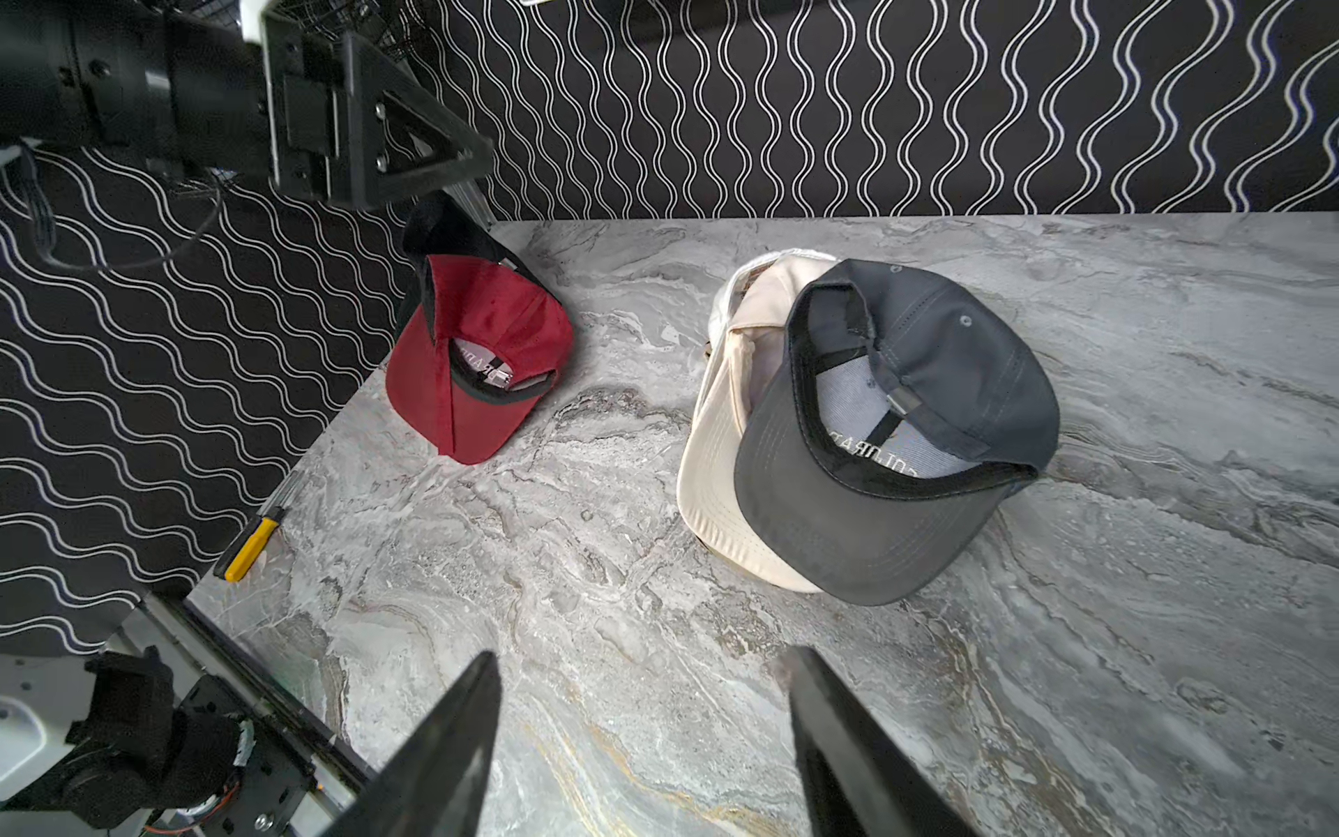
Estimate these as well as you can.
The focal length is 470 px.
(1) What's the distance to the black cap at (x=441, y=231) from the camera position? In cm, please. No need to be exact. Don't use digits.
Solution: sixty-three centimetres
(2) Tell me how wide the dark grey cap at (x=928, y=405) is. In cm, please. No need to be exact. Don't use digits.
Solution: twenty-three centimetres
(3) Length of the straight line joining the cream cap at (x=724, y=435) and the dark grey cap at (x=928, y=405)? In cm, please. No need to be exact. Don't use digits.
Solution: sixteen centimetres
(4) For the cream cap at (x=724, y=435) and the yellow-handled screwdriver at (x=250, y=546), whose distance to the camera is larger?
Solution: the yellow-handled screwdriver
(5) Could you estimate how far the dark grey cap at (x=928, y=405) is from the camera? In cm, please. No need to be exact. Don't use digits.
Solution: thirty-seven centimetres
